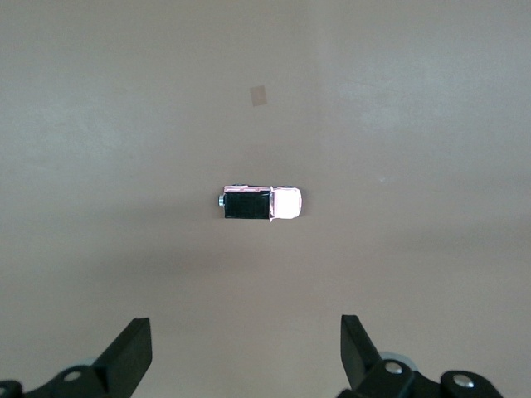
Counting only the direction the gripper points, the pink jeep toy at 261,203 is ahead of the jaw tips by 341 millimeters.
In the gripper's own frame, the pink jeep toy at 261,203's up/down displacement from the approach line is 31 millimeters up.
